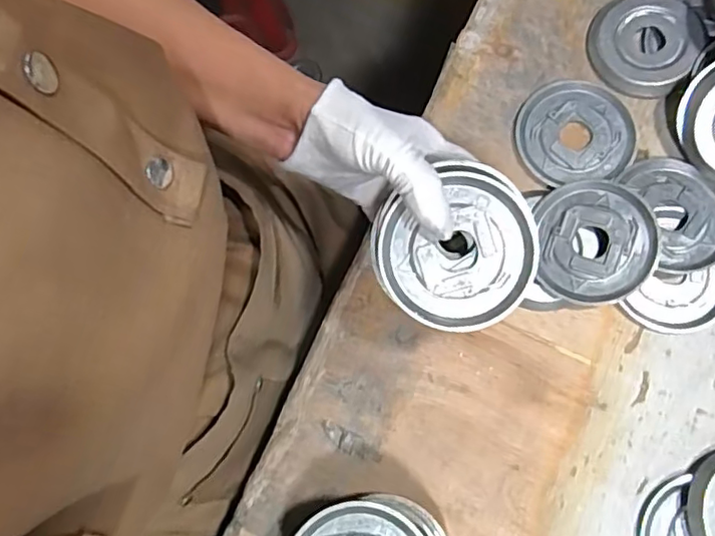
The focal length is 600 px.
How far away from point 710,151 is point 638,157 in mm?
46

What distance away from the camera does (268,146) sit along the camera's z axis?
0.360 m

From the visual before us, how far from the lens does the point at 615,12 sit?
428 mm

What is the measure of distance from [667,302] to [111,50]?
36.0cm

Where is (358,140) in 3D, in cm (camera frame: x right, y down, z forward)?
(0.1, -6.9, 32.1)

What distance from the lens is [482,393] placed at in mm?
399

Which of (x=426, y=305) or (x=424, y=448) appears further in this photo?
(x=424, y=448)

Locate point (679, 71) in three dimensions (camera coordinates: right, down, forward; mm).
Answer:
(234, -142, 413)

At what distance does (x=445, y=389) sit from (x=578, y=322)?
4.00 inches

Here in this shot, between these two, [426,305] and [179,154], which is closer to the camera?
[179,154]

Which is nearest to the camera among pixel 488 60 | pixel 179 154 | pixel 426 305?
pixel 179 154

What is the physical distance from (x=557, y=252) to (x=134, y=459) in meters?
0.281

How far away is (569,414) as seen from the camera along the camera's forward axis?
0.390 metres

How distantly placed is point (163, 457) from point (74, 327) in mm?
112

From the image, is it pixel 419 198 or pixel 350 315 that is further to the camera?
pixel 350 315

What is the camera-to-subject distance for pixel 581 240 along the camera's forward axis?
40.0 cm

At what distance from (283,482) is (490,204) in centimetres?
22.8

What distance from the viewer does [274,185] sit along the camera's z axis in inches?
20.36

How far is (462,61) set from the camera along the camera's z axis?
449 mm

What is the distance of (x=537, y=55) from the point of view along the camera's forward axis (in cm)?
44.4

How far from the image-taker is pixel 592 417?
1.273 ft

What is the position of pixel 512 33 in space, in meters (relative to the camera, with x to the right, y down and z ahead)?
(0.121, -0.181, 0.448)

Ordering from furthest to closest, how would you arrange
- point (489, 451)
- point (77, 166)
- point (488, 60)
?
1. point (488, 60)
2. point (489, 451)
3. point (77, 166)
